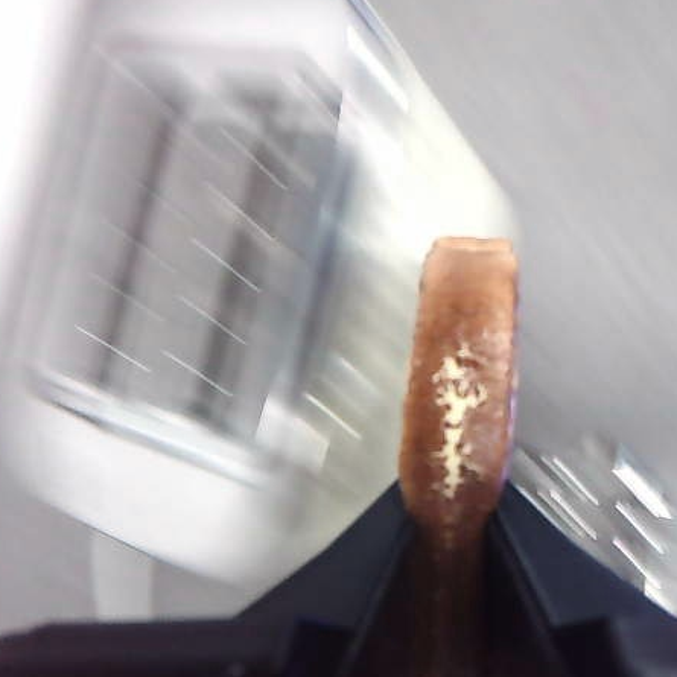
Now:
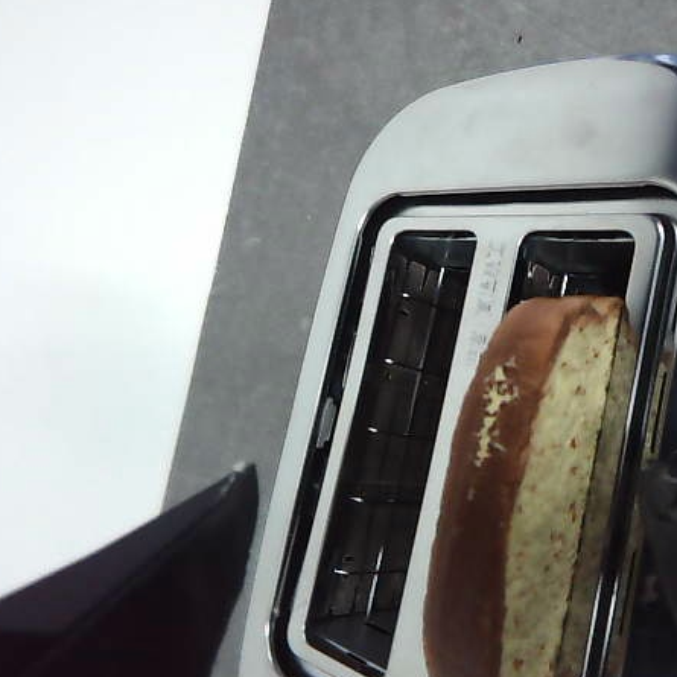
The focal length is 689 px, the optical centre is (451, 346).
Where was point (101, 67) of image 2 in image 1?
out of view
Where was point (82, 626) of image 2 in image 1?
on the gripper
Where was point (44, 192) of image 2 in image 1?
out of view
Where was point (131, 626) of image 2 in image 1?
on the gripper
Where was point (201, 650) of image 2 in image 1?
on the gripper
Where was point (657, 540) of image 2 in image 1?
on the gripper
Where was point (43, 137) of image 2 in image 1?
out of view
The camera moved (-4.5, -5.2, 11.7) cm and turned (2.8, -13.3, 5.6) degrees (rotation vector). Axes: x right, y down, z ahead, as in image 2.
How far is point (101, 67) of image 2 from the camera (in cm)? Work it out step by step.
In image 1: out of view, so can't triangulate
Depth by eye ≈ 53.3 cm
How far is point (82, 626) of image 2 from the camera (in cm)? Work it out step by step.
In image 1: it moves with the camera, so can't triangulate
Depth by eye ≈ 7.8 cm
